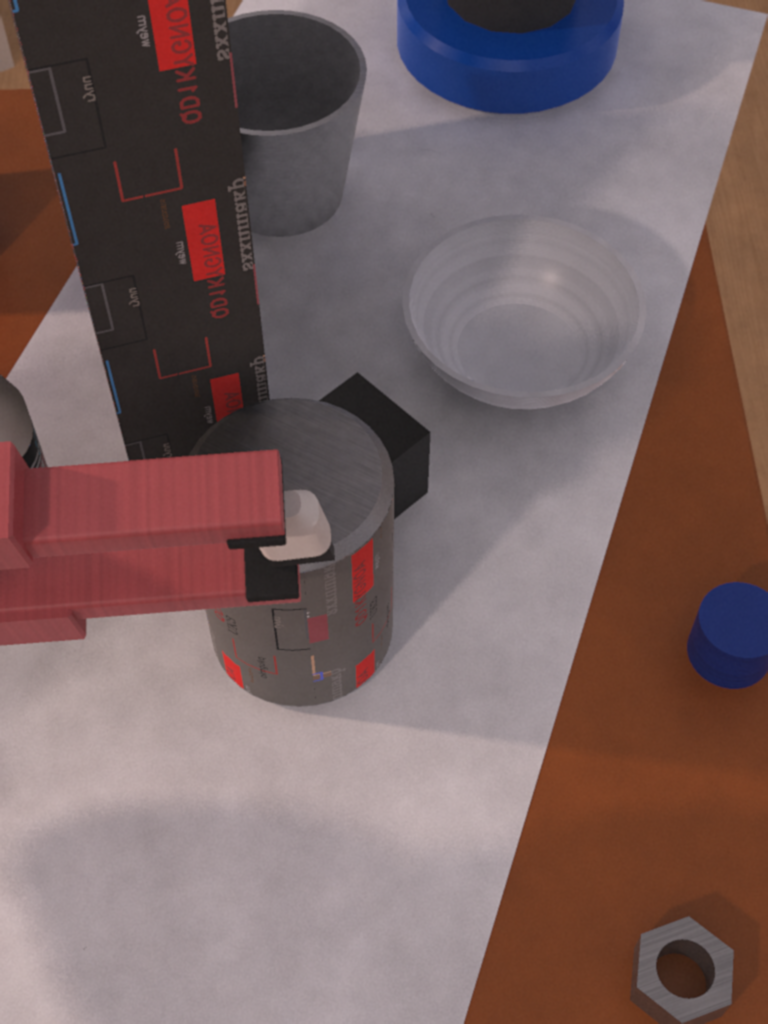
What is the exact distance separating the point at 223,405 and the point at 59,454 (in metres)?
0.135

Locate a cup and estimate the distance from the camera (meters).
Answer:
(290, 93), 0.711 meters

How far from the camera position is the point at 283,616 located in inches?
19.63

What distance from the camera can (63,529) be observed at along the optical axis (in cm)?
38.1

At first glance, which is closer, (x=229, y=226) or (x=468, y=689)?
(x=229, y=226)

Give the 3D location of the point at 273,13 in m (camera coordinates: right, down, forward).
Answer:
(-0.053, -0.239, 0.681)

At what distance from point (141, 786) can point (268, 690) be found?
0.061m

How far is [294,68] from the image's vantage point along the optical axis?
0.701 metres

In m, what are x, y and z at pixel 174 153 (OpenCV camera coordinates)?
(-0.063, -0.107, 0.424)

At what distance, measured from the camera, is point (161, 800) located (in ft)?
1.777

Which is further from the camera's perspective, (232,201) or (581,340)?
(581,340)

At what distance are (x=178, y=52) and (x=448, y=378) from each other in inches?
9.64

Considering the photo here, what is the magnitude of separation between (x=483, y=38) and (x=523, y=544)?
290mm

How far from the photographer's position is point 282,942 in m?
0.511

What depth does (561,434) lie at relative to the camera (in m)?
0.637

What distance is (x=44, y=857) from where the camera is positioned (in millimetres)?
529

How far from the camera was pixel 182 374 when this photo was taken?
507 millimetres

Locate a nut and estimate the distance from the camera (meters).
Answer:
[697,950], 0.499 meters

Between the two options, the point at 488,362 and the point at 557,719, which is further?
the point at 488,362
